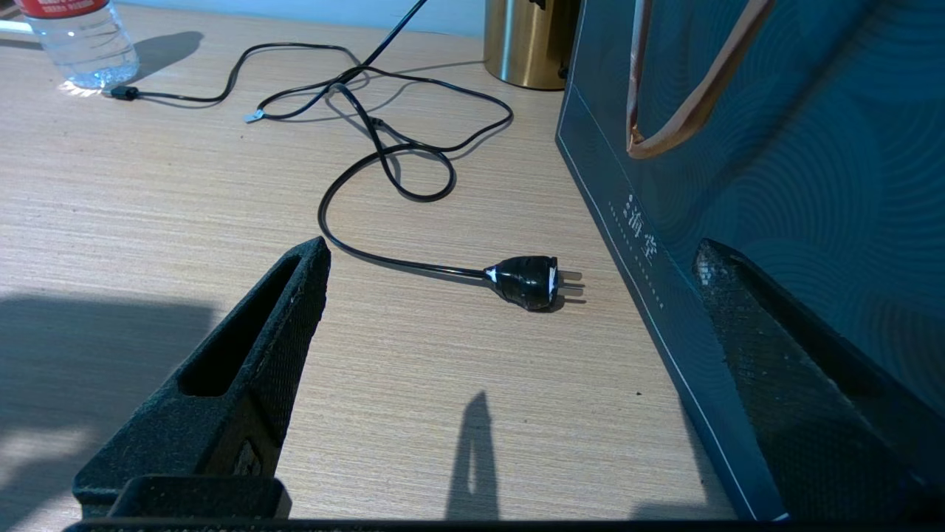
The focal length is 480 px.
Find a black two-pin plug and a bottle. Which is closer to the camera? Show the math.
Black two-pin plug: at (526, 278), depth ≈ 28.9 cm
Bottle: at (77, 24), depth ≈ 40.8 cm
Compare the depths: 28.9 < 40.8
Closer: black two-pin plug
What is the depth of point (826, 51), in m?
0.155
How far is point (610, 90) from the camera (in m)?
0.314
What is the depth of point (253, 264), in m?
0.309
